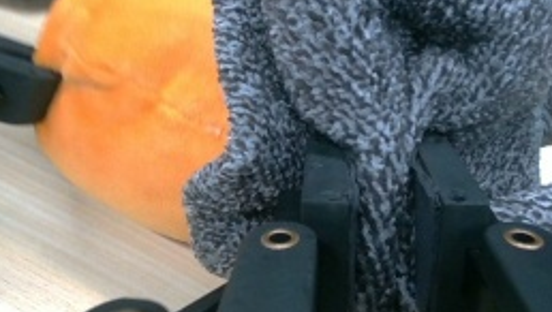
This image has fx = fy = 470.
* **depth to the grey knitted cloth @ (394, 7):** 8.5 centimeters
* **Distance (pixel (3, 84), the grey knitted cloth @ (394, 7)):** 15.1 centimeters
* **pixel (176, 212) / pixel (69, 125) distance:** 5.3 centimeters
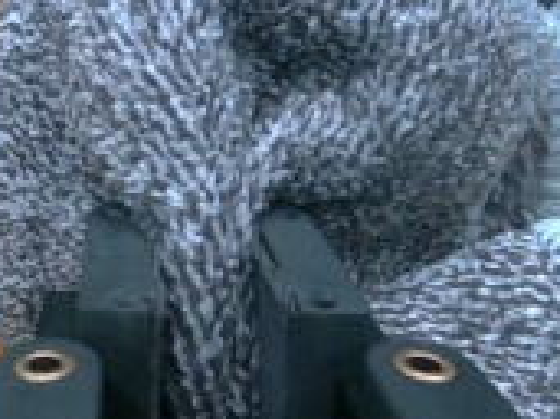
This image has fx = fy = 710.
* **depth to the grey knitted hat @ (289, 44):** 9.8 centimeters
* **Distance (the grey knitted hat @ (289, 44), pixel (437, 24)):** 1.9 centimeters
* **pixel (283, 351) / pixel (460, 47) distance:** 5.0 centimeters
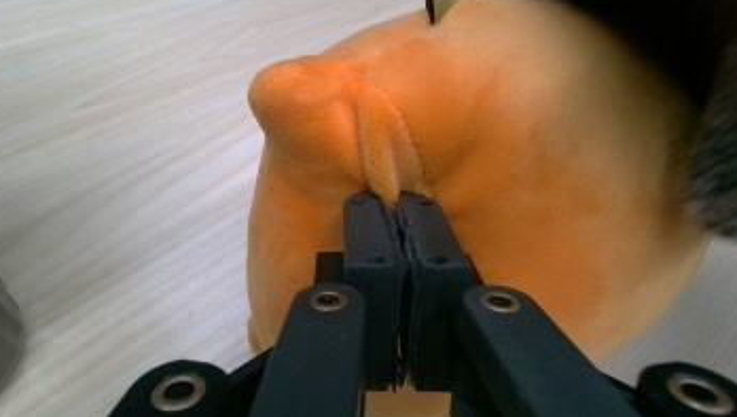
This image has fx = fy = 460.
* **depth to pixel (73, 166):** 21.0 centimeters
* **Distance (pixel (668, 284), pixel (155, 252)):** 17.9 centimeters
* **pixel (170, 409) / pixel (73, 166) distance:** 19.8 centimeters
